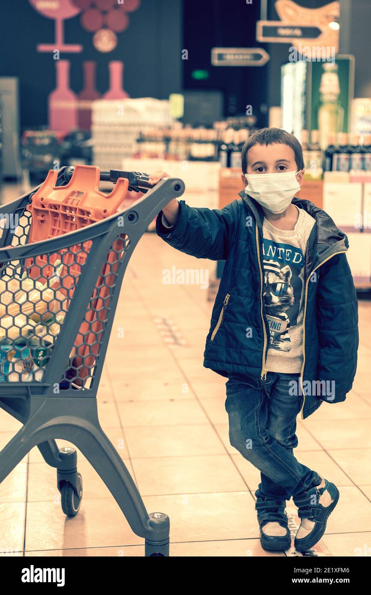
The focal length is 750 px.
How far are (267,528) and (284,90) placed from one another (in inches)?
499

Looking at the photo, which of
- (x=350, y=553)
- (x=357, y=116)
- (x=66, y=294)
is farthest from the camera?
(x=357, y=116)

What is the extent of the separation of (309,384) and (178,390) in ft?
6.11

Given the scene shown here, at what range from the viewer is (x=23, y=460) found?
308 cm

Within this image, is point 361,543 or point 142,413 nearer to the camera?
point 361,543

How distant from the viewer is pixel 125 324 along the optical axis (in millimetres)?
5434

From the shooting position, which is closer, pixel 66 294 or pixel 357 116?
pixel 66 294

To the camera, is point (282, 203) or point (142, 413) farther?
point (142, 413)

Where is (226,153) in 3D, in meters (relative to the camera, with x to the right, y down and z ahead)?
(0.35, -1.23, 6.42)

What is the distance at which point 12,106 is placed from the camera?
20.2 meters

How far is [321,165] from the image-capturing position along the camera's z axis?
662 cm

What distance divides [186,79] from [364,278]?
19639 millimetres

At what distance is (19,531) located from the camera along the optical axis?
8.02ft

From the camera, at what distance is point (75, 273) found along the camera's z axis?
2080 mm

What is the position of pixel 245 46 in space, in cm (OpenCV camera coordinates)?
(185, -776, 2317)

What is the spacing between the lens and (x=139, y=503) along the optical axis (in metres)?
2.03

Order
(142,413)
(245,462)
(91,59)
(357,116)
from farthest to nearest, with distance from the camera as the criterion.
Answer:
(91,59) → (357,116) → (142,413) → (245,462)

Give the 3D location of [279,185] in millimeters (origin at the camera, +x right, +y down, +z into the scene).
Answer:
(264, -317, 2113)

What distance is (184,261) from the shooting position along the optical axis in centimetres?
802

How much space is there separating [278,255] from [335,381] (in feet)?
1.30

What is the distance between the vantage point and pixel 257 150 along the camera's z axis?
215 centimetres

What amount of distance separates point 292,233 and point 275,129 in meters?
0.31

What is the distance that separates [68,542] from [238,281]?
100 cm
